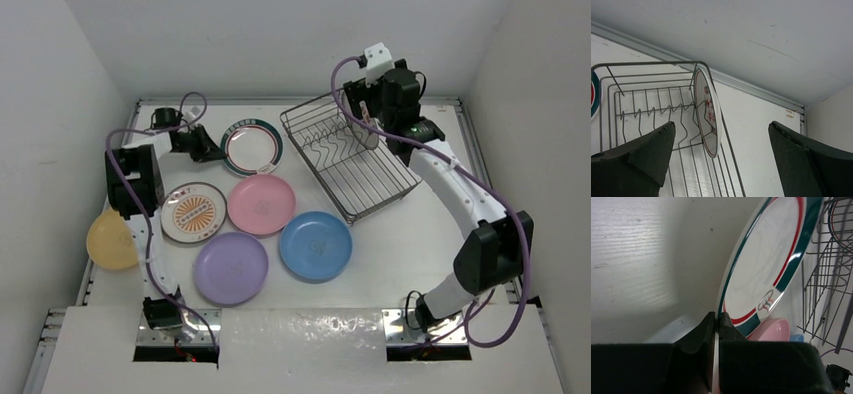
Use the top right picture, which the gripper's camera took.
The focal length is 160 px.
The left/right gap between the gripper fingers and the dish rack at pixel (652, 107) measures 7.3 inches left.
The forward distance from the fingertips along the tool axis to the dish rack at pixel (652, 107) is 7.5 inches.
